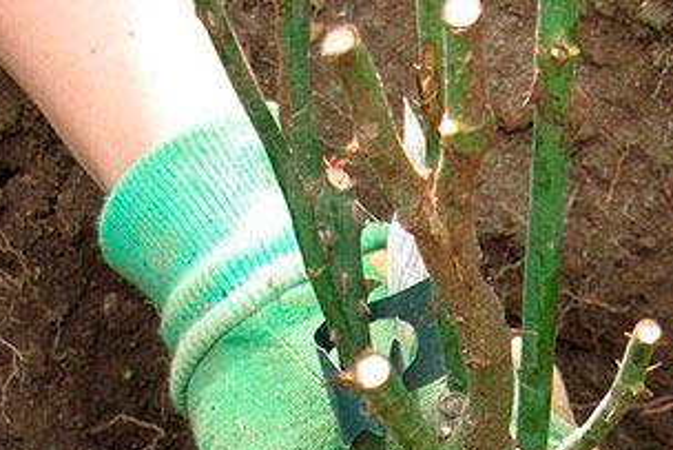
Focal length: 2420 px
<question>Which has the larger depth value, the green stem at <437, 251> or the green gardening glove?</question>
<answer>The green gardening glove.</answer>
<question>How long is the glove cuff in reality? [centimeters]</question>
<answer>8.9 cm.</answer>
<question>Not the pixel distance, the real one: how far is the green stem at <437, 251> from the glove cuff at <202, 236>? [centimeters]</question>
<answer>19.6 cm.</answer>
<question>I'm about to grab the green stem at <437, 251>. How wide is it? [centimeters]</question>
<answer>1.3 cm.</answer>
<question>Depth to the glove cuff, please. [centimeters]</question>
<answer>75.8 cm.</answer>
